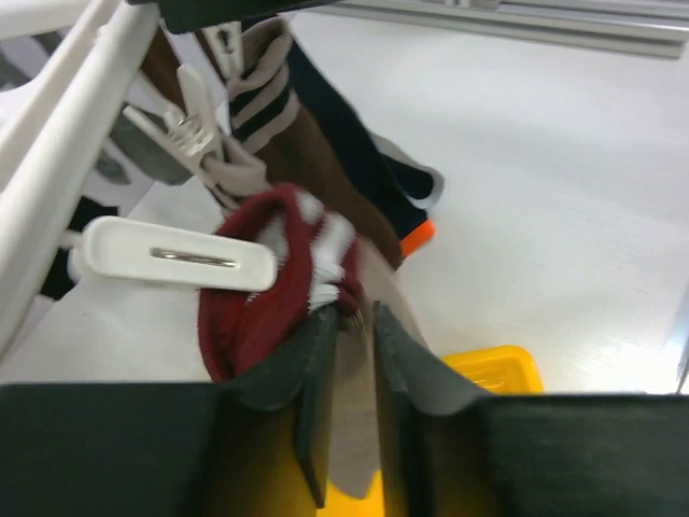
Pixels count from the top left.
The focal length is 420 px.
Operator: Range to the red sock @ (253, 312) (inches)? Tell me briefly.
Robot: From the lens, the red sock @ (253, 312) is about 5.2 in away.
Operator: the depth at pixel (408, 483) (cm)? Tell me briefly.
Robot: From where the picture was taken, pixel (408, 483) is about 6.2 cm away.
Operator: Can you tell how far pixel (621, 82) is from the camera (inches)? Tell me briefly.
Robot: Pixel (621, 82) appears at a camera distance of 20.8 in.
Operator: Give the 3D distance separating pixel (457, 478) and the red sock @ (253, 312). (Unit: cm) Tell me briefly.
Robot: The estimated distance from the red sock @ (253, 312) to pixel (457, 478) is 10.3 cm.
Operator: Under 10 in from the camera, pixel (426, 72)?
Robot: No
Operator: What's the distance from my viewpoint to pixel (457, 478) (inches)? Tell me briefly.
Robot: The distance from the camera to pixel (457, 478) is 1.5 in.
